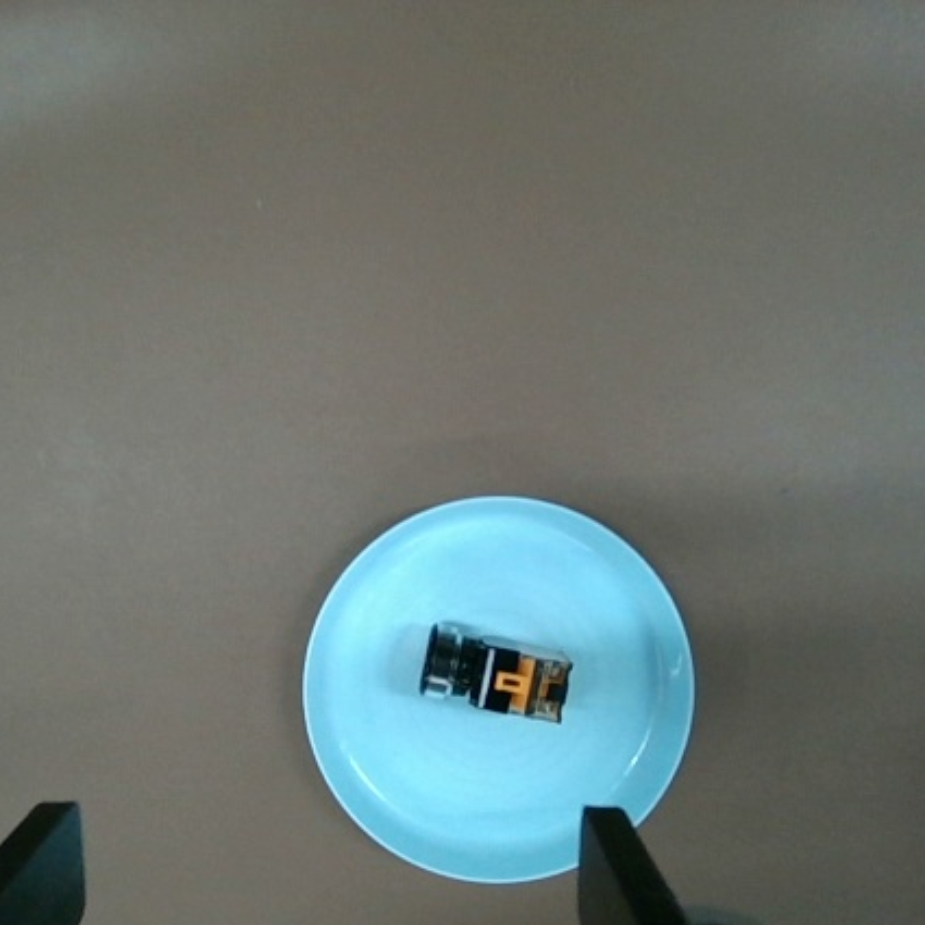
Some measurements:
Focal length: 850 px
What is the fingertip distance to the blue plate at <471, 793> (cm)?
26.8 cm
